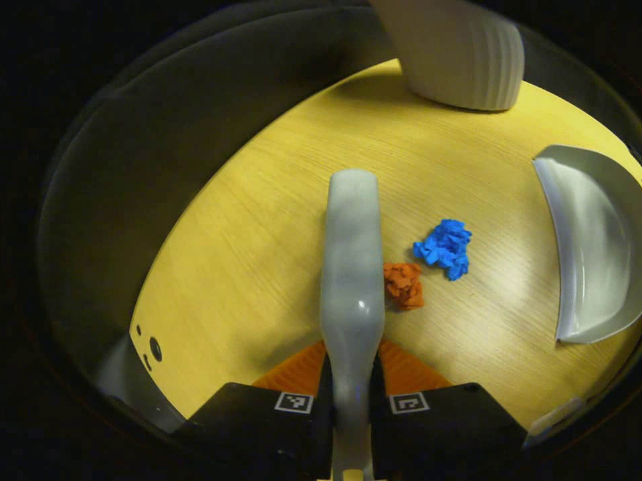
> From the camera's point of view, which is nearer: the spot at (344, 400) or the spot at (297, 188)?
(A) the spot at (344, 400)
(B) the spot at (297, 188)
A
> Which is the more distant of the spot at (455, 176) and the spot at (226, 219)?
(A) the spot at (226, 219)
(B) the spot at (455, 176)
A
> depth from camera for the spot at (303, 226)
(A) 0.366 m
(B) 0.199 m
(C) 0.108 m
B
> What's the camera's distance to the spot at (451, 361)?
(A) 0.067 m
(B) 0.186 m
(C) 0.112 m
C
